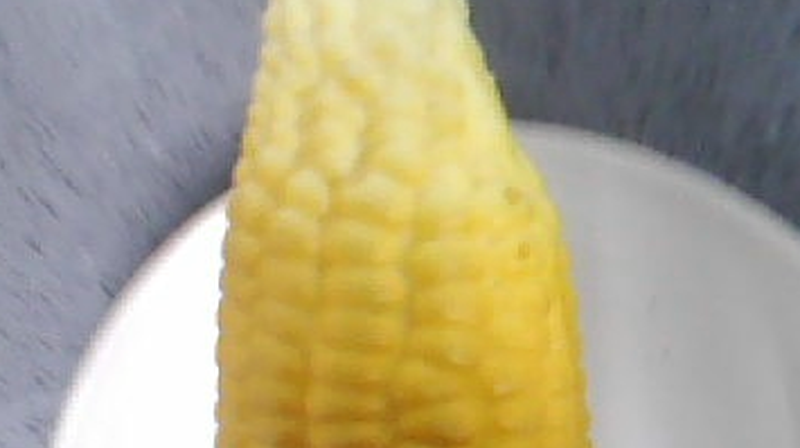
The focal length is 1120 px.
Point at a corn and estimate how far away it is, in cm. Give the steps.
Pixel: (404, 406)
Endpoints: (221, 366), (580, 366)
Size in the image = 580 - 221 = 359 px
Physical size ≈ 3.6 cm
Depth = focal length × physical size / size in the image = 1120 × 3.6 / 359 = 11.2 cm
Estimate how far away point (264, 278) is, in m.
0.11
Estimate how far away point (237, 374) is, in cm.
11.1
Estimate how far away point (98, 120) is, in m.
0.27
